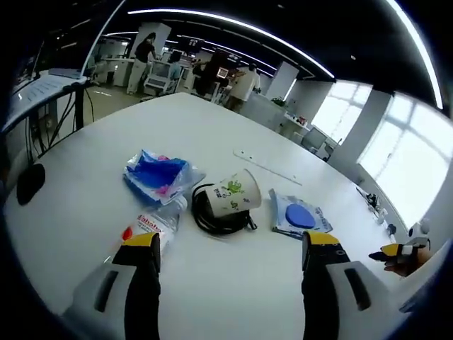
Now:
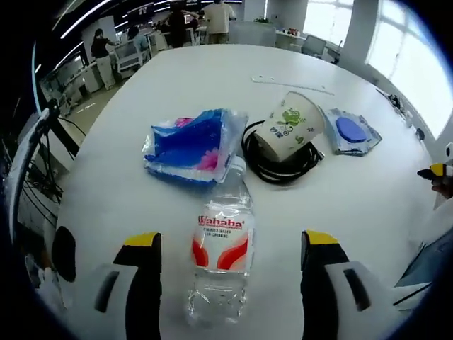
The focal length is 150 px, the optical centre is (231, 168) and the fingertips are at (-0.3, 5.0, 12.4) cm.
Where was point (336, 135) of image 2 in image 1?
[279, 216]
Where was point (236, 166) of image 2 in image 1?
[178, 201]
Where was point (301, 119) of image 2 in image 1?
[240, 190]
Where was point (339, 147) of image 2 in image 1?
[277, 226]
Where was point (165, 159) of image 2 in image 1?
[139, 175]
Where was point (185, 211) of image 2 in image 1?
[133, 214]
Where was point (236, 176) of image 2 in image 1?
[176, 208]
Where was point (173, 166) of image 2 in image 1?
[141, 182]
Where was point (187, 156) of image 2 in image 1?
[153, 180]
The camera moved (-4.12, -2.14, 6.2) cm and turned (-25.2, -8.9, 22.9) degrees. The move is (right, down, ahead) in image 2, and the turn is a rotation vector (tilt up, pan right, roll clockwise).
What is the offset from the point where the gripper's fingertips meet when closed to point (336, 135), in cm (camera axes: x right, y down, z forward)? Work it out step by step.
Match in image 1: (279, 216)
Lens distortion: too large to triangulate
Depth by eye ≈ 23.0 cm
Right of the camera ≈ 20.2 cm
Down from the camera ≈ -6.2 cm
Offset = (right, down, depth) - fingertips = (20.2, -6.2, 23.0) - (-0.3, 5.0, 12.4) = (20.5, -11.2, 10.6) cm
Would closing now pinch that exact spot? no
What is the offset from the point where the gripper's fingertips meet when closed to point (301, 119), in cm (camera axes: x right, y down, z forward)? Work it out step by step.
Match in image 1: (240, 190)
Lens distortion: too large to triangulate
Depth by eye ≈ 15.5 cm
Right of the camera ≈ 8.2 cm
Down from the camera ≈ -5.7 cm
Offset = (right, down, depth) - fingertips = (8.2, -5.7, 15.5) - (-0.3, 5.0, 12.4) = (8.5, -10.7, 3.1) cm
Would closing now pinch that exact spot? no
